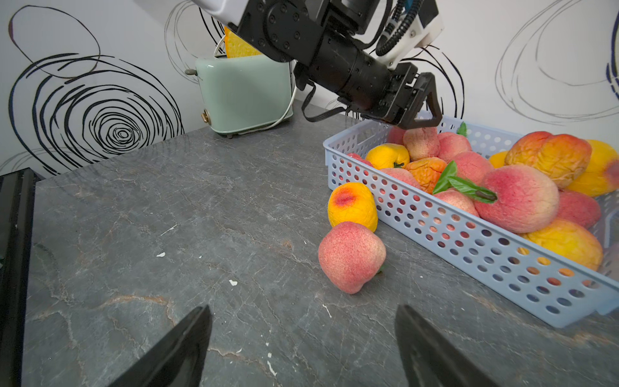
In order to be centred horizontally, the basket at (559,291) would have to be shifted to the left.
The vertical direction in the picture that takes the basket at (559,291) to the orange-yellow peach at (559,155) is up.
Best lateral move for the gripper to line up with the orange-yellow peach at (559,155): right.
